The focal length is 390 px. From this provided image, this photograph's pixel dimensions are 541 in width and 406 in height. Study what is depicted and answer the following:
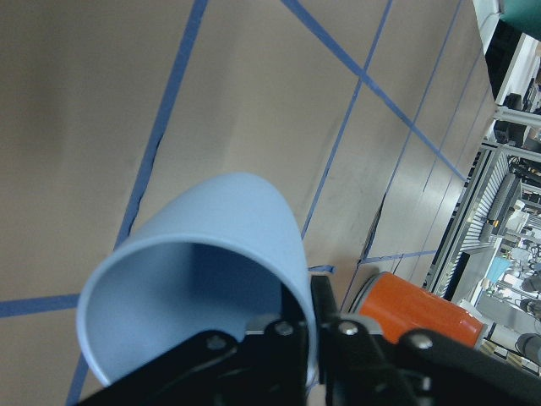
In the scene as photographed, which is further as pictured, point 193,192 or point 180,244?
point 180,244

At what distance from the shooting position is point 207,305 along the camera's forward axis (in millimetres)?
189

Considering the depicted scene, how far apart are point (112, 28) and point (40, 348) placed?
19.2 centimetres

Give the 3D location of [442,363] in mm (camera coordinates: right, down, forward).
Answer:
(43, 41, 100)

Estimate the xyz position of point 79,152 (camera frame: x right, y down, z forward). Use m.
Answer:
(-0.110, -0.028, 0.221)

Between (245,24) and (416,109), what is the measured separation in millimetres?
354

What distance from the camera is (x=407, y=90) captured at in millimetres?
521

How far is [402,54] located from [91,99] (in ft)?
1.29

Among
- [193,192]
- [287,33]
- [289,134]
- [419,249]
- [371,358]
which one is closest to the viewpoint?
[371,358]

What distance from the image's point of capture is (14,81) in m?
0.19

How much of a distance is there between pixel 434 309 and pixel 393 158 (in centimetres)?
23.7

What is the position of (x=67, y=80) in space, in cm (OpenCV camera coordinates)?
(-10.9, -6.4, 20.5)

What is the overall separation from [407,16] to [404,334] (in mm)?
454

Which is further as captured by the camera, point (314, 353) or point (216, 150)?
point (216, 150)

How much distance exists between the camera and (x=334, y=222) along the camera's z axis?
0.47m

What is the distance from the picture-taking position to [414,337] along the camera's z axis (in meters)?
0.11

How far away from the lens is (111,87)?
22.4 centimetres

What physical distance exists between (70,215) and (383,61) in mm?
373

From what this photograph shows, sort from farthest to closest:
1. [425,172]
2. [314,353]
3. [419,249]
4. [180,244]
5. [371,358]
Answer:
[419,249] → [425,172] → [180,244] → [314,353] → [371,358]

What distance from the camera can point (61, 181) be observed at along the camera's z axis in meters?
0.22

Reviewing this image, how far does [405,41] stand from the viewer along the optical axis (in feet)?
1.56

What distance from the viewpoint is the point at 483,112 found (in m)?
0.85

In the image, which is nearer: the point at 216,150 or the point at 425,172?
the point at 216,150
